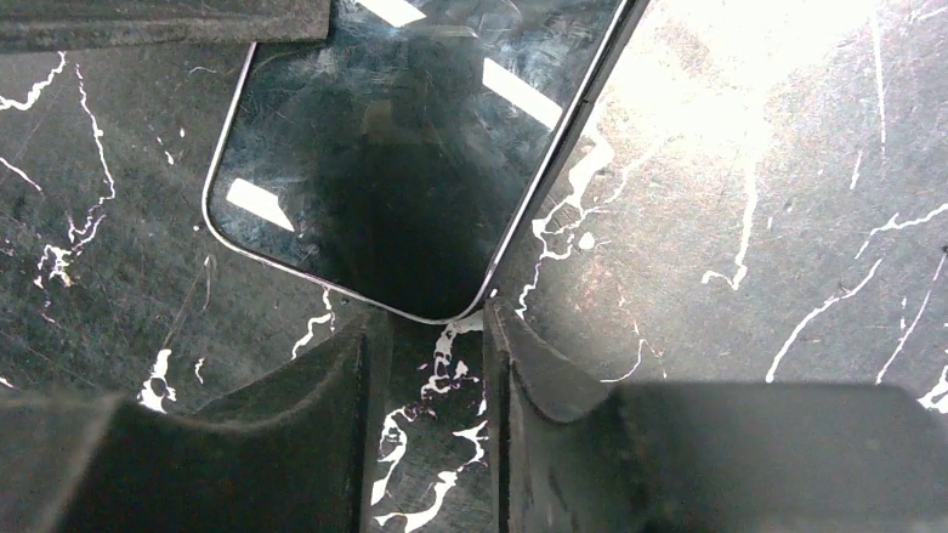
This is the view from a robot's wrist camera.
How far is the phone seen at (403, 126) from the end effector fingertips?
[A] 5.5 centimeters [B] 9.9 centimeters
[A] 5.5 centimeters
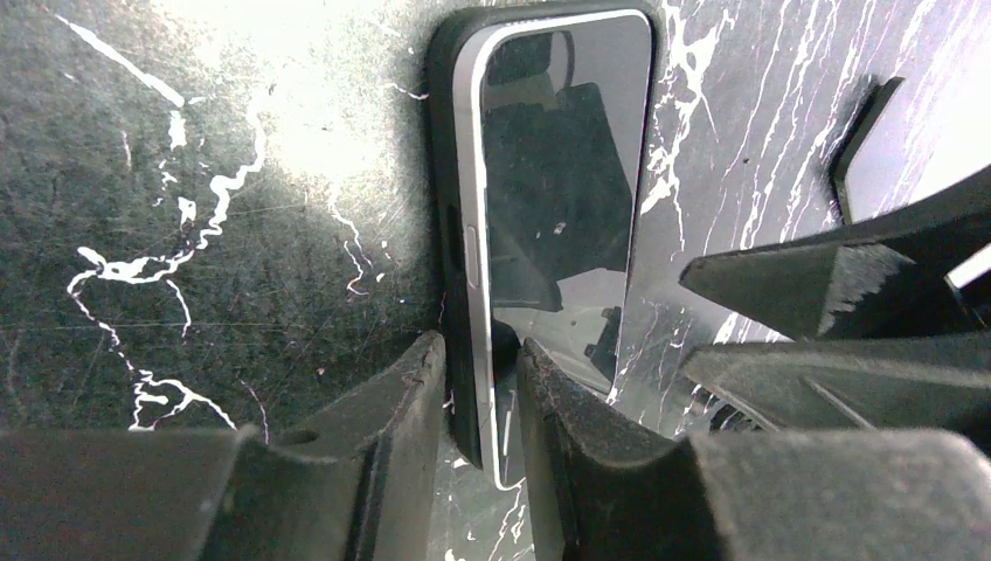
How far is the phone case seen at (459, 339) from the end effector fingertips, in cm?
0.6 centimeters
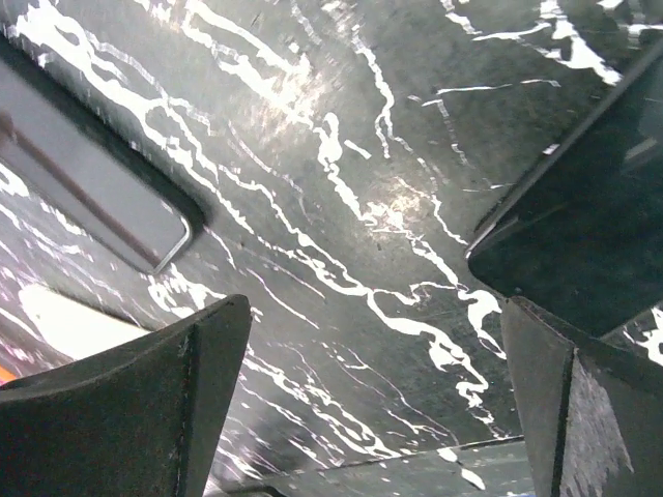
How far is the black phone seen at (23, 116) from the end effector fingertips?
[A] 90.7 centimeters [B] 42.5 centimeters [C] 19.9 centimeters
[C] 19.9 centimeters
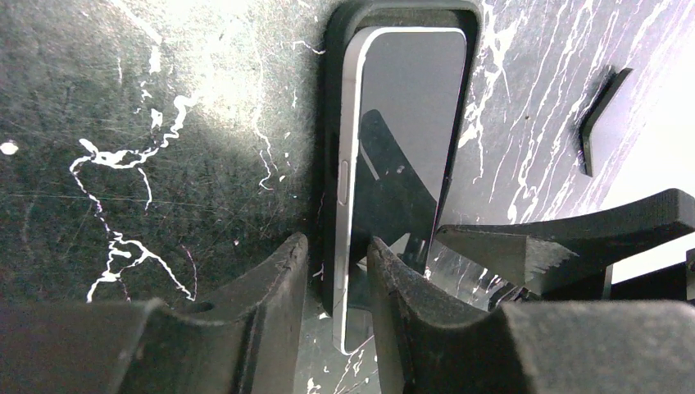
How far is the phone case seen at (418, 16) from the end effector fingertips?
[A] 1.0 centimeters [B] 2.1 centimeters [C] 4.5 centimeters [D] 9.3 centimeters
[D] 9.3 centimeters
